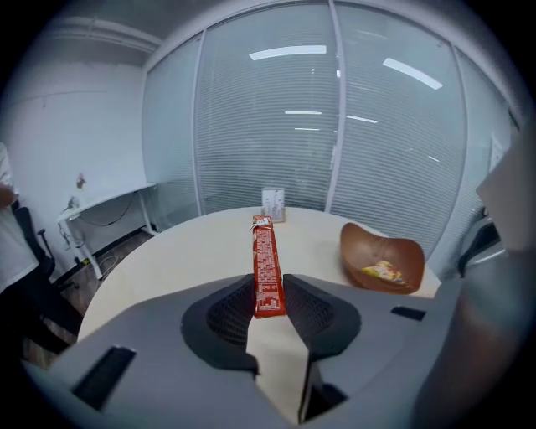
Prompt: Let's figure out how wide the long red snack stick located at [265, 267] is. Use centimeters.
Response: 2.3

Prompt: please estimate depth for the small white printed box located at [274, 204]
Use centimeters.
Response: 52.4

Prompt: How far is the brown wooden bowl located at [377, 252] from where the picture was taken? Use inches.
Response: 12.0

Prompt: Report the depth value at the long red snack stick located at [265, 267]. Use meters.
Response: 0.111

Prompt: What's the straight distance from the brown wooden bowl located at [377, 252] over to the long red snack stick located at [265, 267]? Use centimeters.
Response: 38.9

